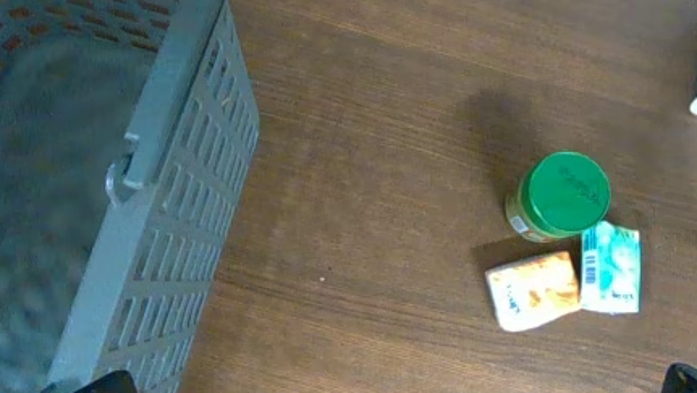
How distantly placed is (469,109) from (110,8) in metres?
0.326

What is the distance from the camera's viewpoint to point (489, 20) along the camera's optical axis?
0.529m

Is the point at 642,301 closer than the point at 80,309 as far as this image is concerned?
No

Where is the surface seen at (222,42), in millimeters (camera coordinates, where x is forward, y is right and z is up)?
(319, -73, 90)

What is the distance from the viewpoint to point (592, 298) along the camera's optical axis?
43.3cm

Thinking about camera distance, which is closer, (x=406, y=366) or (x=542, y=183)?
(x=542, y=183)

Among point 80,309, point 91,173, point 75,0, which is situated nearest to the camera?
point 80,309

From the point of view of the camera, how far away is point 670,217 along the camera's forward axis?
18.89 inches

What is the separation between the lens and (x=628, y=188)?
1.599 feet

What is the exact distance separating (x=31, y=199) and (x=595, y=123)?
0.536 metres

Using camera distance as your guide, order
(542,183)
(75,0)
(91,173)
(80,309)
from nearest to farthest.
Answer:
(80,309) < (542,183) < (75,0) < (91,173)

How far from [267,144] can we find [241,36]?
0.377 ft

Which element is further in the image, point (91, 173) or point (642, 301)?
point (91, 173)

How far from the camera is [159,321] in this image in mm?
339

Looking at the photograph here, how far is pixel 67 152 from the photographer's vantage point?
1.677ft

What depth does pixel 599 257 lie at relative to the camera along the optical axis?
1.426 ft

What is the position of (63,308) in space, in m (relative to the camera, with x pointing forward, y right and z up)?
(0.483, -0.247, -0.098)

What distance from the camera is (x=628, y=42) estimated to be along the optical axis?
517 mm

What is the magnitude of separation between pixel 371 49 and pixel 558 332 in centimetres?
32.8

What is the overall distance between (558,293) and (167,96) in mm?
359

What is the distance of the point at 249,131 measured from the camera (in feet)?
1.533

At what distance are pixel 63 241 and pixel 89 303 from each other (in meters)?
0.306

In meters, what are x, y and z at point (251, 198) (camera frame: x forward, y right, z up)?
(0.506, -0.089, -0.002)
